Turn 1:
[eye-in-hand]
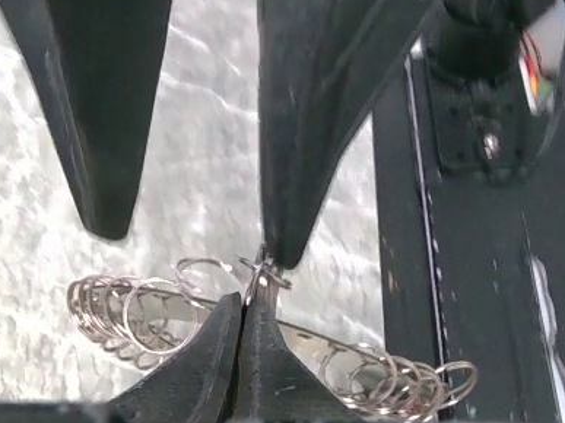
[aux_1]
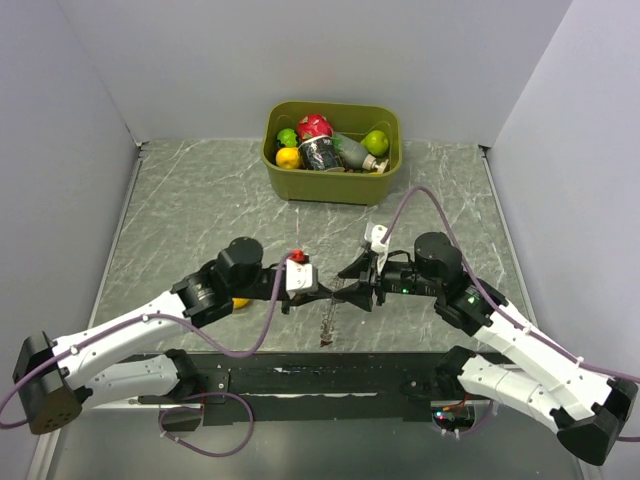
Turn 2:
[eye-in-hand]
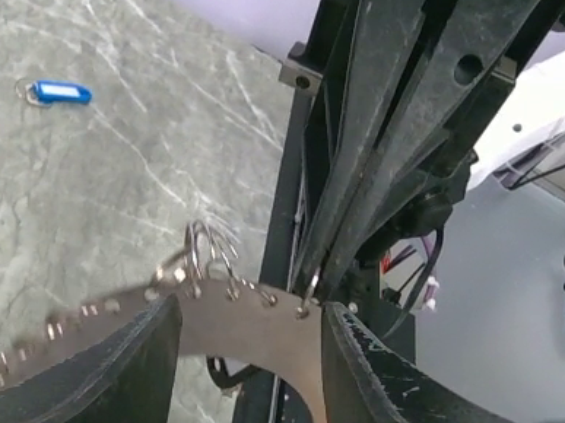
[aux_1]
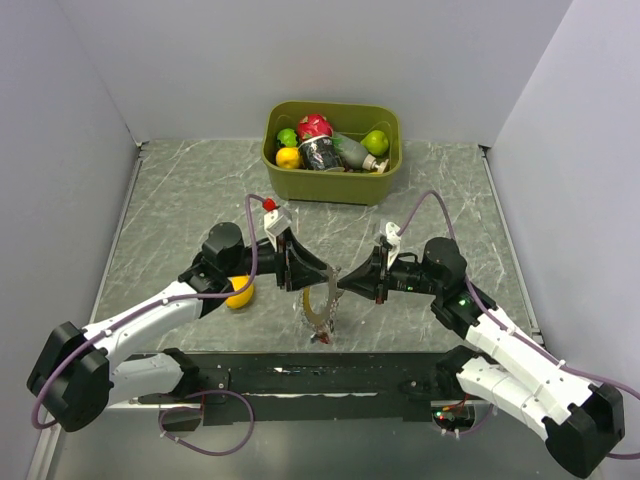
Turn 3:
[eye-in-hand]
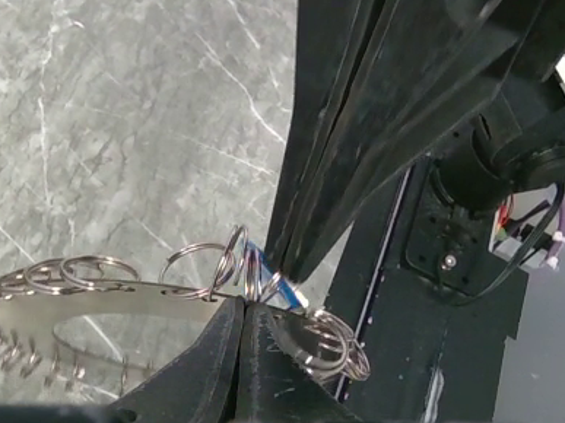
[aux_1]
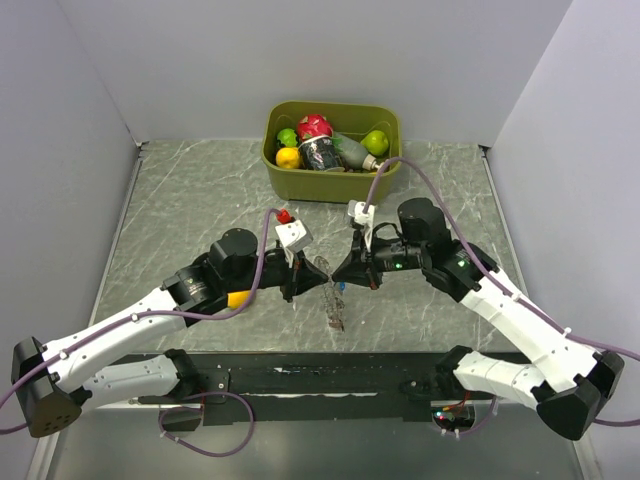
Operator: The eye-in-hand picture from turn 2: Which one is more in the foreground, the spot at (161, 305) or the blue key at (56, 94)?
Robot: the spot at (161, 305)
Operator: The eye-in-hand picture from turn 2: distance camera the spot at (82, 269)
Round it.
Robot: ~16 in
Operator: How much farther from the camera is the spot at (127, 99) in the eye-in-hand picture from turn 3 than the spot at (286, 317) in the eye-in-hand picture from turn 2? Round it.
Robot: 11 in
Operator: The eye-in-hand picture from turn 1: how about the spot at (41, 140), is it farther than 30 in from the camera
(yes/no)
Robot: no
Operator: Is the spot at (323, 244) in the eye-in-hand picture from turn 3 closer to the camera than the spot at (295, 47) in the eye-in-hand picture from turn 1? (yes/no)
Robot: no
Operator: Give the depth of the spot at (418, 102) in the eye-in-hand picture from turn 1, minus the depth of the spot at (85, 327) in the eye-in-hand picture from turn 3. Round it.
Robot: 3 in
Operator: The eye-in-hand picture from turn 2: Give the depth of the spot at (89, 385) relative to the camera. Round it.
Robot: ~3 in
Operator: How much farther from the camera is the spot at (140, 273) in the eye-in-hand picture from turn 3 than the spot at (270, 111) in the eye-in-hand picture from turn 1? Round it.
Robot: 12 in
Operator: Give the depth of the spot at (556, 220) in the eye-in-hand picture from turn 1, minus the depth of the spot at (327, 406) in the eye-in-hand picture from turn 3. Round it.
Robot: 12 in
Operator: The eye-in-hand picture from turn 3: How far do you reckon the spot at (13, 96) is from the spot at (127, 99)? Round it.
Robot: ~3 in
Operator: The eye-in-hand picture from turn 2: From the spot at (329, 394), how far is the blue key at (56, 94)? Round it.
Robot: ~17 in
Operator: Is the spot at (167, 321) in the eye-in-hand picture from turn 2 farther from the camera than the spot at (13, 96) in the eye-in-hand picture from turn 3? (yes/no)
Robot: no
